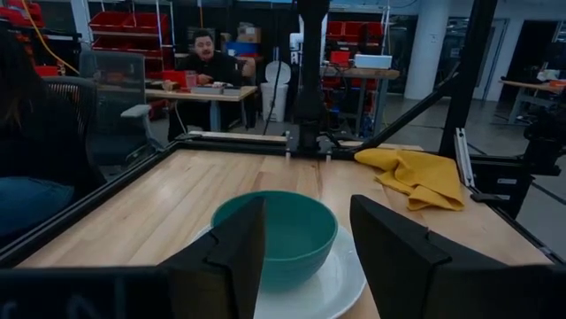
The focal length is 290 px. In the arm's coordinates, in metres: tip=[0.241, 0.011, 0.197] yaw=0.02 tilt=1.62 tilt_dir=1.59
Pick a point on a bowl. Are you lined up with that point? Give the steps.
Bowl: pixel (275, 229)
Going straight down, the gripper lands: below the image
Error right in the image ≈ -0.014 m
Error up in the image ≈ 0.261 m
Image right, in the arm's axes = (cos(yaw), sin(yaw)) = (cos(0.02), sin(0.02)) = (1.000, 0.020)
Image up, in the arm's axes = (-sin(yaw), cos(yaw)) = (-0.020, 1.000)
Move = error right × image right + error up × image up = -0.014 × (1.000, 0.020) + 0.261 × (-0.020, 1.000) = (-0.019, 0.261) m
Goal = tip + move = (0.241, 0.011) + (-0.019, 0.261) = (0.222, 0.272) m
Length of the move = √((-0.019)² + 0.261²) = 0.262 m
Lined up (within 0.02 m)? 0.262 ≥ 0.02, so no
